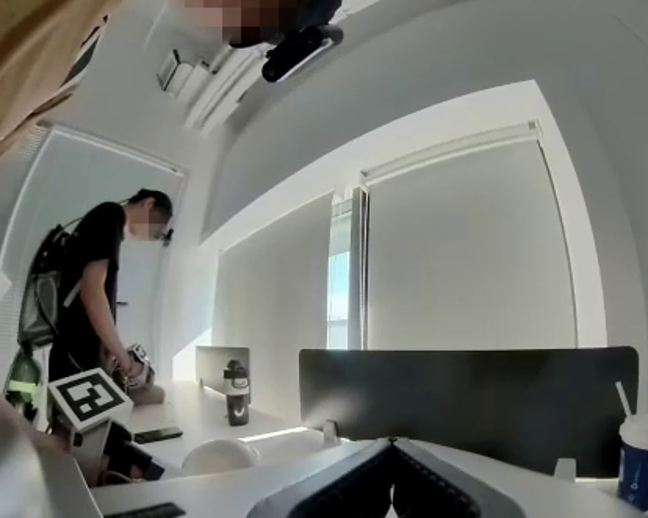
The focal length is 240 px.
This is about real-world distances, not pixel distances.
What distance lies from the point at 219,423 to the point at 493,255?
40.75 inches

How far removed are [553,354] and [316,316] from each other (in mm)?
843

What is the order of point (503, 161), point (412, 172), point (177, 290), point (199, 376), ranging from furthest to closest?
1. point (177, 290)
2. point (199, 376)
3. point (412, 172)
4. point (503, 161)

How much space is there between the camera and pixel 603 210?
0.926ft

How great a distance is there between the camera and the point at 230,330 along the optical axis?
1.531m

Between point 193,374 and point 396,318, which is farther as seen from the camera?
point 193,374

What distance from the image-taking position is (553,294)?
1.443ft

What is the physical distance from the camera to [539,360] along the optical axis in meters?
0.254

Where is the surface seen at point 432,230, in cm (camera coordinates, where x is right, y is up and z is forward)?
(36.7, 11.1, 77.1)

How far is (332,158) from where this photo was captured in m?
1.013

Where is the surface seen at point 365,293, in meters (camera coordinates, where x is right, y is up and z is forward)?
(0.155, -0.130, 0.894)

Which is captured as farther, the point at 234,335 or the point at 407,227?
the point at 234,335

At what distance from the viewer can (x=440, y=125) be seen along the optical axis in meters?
0.758

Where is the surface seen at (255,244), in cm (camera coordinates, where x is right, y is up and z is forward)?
(-42.6, 9.3, 155.7)

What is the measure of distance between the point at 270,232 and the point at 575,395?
1.501 metres

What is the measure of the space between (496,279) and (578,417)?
0.454m

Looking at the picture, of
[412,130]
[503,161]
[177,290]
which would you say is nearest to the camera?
[503,161]

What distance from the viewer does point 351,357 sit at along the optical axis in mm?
541

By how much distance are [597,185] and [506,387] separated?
1.613 feet

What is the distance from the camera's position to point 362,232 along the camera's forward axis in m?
1.004

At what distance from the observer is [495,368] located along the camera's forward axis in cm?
30.4

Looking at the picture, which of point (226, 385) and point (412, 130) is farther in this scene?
point (412, 130)

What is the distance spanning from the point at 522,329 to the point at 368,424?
493 millimetres
